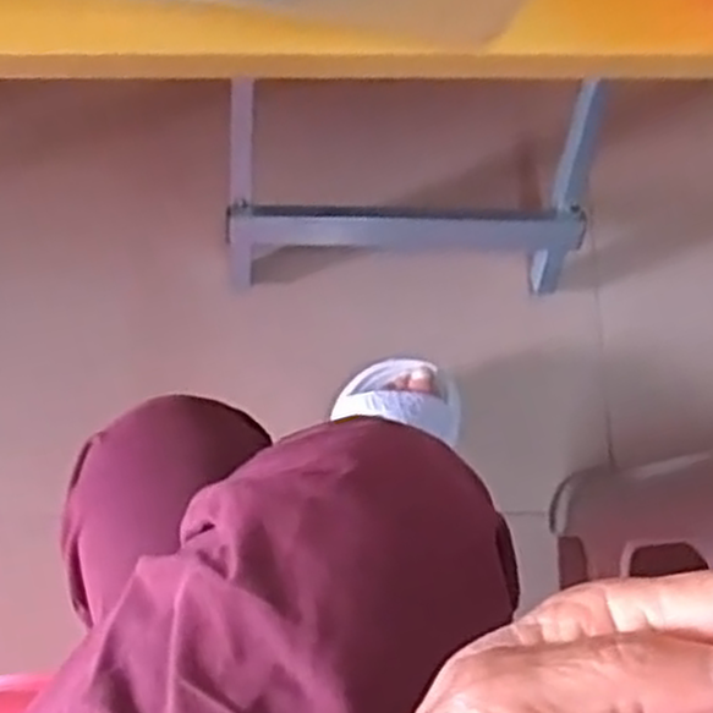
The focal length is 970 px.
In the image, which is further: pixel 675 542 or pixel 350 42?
pixel 675 542

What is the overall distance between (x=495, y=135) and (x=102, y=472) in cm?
64.9

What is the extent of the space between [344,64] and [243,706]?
233mm

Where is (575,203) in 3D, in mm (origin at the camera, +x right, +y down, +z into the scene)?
(175, -121, 834)

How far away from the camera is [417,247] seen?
0.847m

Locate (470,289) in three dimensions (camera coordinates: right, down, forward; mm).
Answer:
(106, -62, 958)

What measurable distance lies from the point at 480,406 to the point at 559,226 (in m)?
0.159

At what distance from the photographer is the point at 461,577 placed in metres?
0.301

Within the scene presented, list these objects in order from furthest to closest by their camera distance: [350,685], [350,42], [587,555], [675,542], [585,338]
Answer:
[585,338] > [587,555] > [675,542] > [350,42] > [350,685]

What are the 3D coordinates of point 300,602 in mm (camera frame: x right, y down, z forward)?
(-17, 74, 287)

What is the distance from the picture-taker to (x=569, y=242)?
0.842 meters

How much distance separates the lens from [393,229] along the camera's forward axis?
0.840 m

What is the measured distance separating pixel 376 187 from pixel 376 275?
0.285 ft

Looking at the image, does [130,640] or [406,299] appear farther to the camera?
[406,299]

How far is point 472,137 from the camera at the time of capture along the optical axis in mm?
945

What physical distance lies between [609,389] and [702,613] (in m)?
0.704

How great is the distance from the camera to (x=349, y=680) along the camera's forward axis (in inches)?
11.28

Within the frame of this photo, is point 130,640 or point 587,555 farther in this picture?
point 587,555

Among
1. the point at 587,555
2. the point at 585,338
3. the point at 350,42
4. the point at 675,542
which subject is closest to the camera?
the point at 350,42

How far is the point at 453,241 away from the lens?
0.848 m

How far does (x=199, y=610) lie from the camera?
0.294 meters

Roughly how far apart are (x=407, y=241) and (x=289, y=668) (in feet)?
1.948

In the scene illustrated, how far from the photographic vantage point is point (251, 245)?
0.827 meters
